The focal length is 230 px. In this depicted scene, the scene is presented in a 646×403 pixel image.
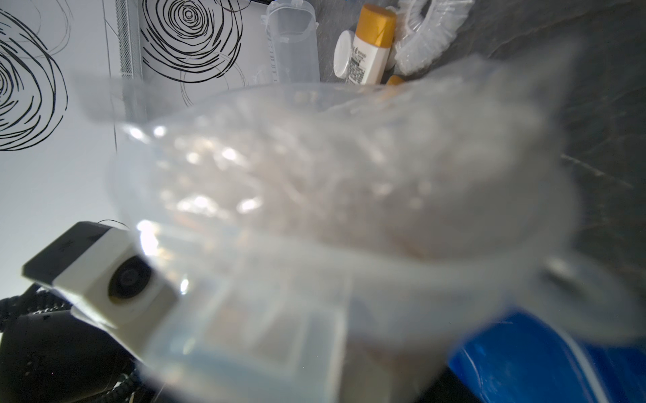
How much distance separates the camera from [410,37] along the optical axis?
165 mm

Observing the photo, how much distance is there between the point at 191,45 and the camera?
2.145 ft

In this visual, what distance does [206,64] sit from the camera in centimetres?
67.1

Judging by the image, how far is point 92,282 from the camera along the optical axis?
0.310ft

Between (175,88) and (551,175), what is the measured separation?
805 mm

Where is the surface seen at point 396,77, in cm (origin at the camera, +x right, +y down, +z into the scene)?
(6.5, -9.2, 18.1)

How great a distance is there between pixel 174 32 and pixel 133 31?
98 millimetres

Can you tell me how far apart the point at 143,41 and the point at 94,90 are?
0.177 meters

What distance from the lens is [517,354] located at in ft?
0.381

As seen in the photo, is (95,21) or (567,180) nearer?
(567,180)

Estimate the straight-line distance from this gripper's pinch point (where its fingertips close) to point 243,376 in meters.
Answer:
0.033

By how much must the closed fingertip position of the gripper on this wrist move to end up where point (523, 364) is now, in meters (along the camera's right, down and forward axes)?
(0.104, 0.026, 0.018)

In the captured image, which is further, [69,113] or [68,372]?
[69,113]

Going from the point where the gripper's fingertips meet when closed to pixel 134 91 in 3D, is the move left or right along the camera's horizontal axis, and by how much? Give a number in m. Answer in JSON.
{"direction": "left", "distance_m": 0.481}

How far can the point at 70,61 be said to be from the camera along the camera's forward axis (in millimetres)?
563

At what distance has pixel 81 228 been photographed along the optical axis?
10.9cm

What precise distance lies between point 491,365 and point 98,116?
848 millimetres

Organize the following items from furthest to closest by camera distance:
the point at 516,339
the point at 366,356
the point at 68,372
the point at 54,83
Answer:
1. the point at 54,83
2. the point at 68,372
3. the point at 516,339
4. the point at 366,356

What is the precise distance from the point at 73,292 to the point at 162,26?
796 millimetres

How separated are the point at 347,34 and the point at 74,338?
34.2cm

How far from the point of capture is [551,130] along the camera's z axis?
0.340ft

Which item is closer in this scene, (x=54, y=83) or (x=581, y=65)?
(x=581, y=65)

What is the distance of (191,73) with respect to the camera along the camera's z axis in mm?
660

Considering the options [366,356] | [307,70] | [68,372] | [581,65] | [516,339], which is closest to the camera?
[366,356]

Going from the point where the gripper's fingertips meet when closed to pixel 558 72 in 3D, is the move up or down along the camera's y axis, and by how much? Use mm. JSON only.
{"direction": "up", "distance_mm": 104}

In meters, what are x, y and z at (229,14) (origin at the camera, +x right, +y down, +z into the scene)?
(-0.260, -0.522, 0.678)

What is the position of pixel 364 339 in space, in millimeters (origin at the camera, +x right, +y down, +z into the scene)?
(16, 43, 75)
